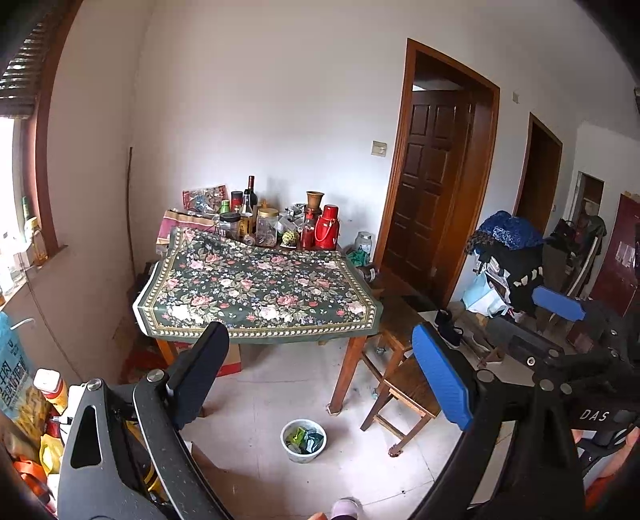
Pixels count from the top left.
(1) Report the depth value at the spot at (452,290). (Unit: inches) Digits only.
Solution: 75.0
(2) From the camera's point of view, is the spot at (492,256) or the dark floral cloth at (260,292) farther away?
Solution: spot at (492,256)
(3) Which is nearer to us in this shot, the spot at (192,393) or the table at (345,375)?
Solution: spot at (192,393)
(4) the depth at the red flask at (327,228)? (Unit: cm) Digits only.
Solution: 103.6
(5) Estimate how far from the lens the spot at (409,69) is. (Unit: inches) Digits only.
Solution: 41.3
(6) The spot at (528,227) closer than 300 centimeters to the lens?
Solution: Yes
